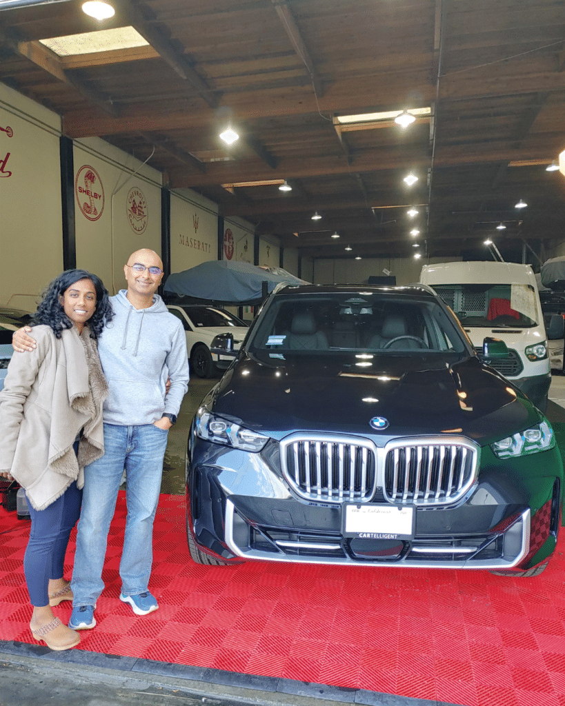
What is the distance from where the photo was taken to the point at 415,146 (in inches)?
440

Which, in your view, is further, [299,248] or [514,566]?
[299,248]

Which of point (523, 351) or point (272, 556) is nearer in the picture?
point (272, 556)

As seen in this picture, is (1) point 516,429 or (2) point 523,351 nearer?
(1) point 516,429

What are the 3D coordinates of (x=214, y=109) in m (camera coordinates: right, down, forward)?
(-1.06, -3.78, 8.44)

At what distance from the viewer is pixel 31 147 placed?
8.41 metres

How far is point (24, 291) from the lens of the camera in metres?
8.40

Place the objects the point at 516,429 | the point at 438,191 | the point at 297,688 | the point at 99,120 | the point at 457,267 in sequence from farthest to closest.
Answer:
the point at 438,191
the point at 99,120
the point at 457,267
the point at 516,429
the point at 297,688

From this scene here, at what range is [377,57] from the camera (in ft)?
23.5

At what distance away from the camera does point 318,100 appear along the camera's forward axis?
8.04 m

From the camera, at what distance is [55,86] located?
806 centimetres

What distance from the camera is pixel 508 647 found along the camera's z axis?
7.17 feet

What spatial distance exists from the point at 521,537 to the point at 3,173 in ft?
26.9

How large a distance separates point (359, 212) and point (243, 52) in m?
11.6

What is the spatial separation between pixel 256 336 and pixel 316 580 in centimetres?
148

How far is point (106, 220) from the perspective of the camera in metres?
10.4

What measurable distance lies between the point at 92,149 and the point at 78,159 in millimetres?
521

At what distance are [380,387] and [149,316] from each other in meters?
1.10

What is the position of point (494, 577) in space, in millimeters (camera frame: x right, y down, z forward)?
(1084, 1145, 2775)

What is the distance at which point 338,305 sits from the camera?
3.67m

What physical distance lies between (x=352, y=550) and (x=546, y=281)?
471 inches

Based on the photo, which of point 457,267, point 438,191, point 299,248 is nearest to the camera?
point 457,267

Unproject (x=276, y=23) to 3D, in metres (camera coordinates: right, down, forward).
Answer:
(-0.07, -3.85, 6.34)
